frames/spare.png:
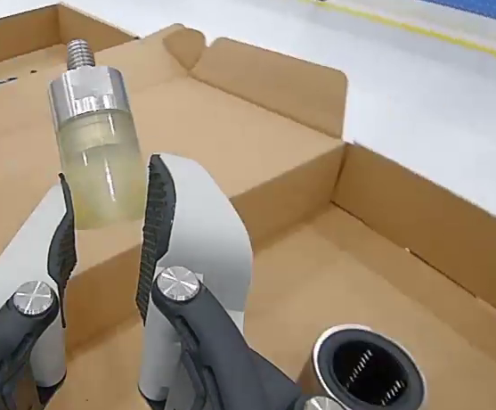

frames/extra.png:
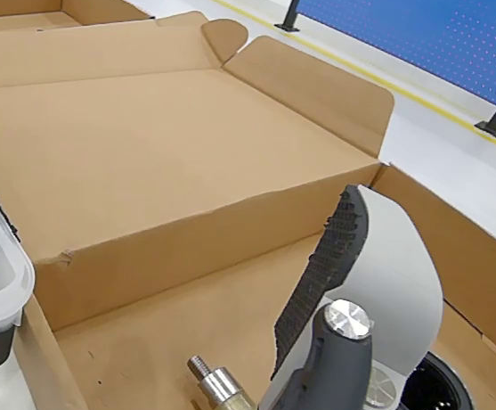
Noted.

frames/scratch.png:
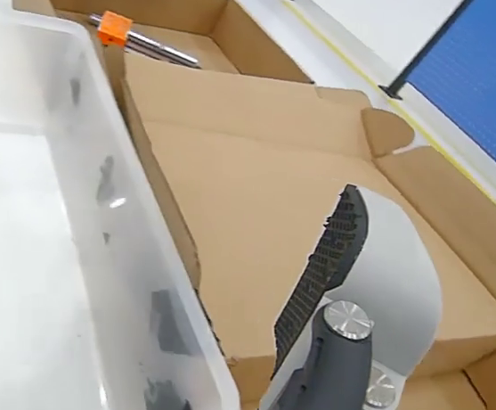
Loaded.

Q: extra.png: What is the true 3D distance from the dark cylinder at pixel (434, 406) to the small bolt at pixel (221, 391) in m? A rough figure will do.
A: 0.10 m
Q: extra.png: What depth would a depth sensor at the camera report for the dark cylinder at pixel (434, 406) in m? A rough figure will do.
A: 0.23 m
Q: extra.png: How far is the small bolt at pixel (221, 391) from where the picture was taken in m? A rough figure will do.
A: 0.24 m
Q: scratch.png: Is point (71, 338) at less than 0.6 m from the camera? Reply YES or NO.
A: YES
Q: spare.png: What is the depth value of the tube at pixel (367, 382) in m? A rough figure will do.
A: 0.25 m
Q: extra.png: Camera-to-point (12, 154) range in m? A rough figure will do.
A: 0.26 m
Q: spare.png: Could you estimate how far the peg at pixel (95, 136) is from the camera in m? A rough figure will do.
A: 0.11 m
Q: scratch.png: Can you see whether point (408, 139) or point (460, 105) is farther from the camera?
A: point (460, 105)
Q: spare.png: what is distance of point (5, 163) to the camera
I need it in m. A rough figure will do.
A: 0.33 m
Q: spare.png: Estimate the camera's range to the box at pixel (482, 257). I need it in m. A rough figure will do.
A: 0.35 m
